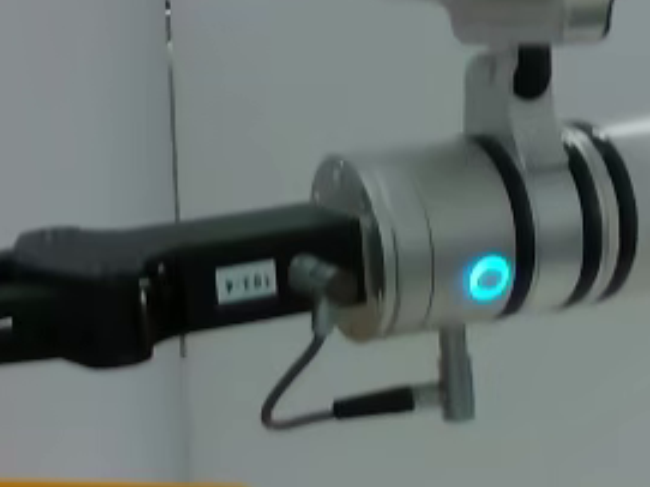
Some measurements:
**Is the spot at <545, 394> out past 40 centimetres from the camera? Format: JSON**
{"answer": true}

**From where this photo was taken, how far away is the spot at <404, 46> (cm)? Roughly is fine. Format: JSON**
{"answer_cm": 89}

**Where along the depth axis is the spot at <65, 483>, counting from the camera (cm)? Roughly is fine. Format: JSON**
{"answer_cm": 63}

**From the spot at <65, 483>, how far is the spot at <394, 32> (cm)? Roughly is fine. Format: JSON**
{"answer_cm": 38}

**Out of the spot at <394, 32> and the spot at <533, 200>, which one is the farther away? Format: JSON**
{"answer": "spot at <394, 32>"}

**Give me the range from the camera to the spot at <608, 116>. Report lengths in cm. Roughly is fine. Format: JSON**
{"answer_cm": 85}

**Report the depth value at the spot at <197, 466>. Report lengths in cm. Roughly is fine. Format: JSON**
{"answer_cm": 95}

